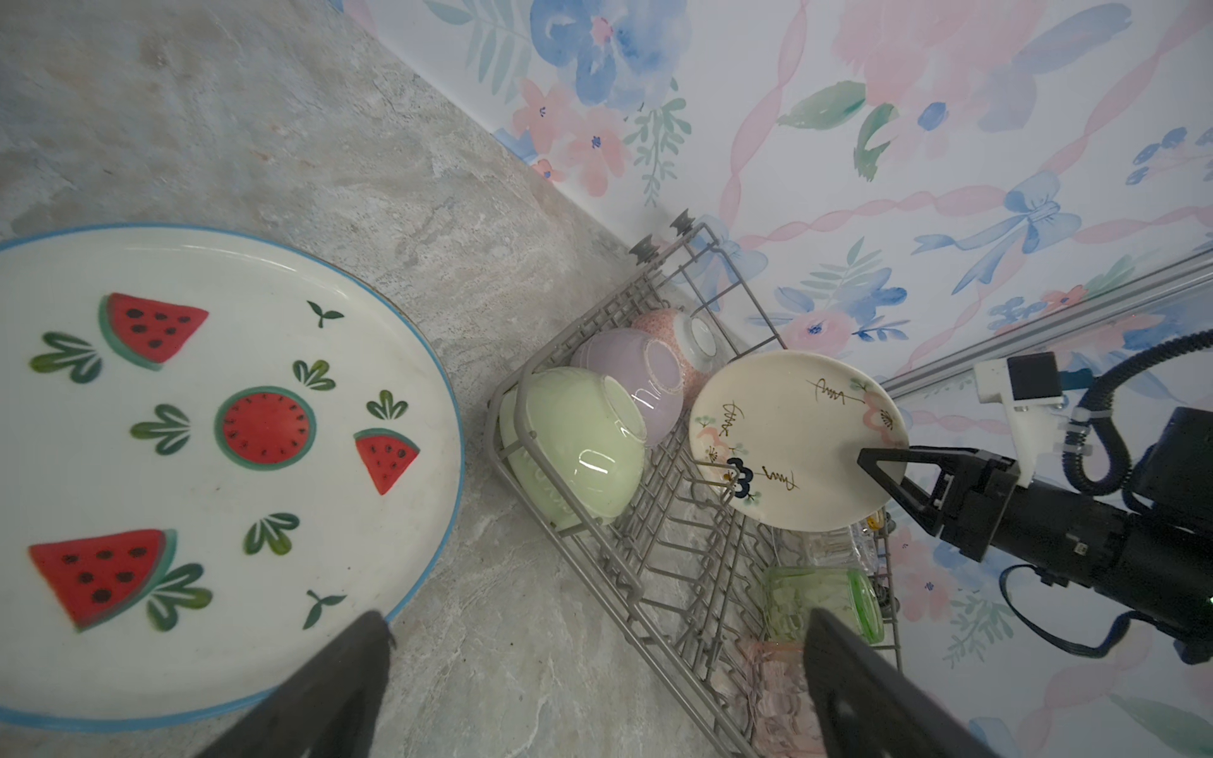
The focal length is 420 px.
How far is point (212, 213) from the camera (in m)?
0.247
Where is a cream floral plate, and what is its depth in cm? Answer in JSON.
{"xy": [798, 439], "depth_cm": 43.5}
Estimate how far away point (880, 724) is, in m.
0.069
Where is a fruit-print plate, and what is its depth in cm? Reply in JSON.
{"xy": [229, 427], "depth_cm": 19.3}
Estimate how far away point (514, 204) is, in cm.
44.1
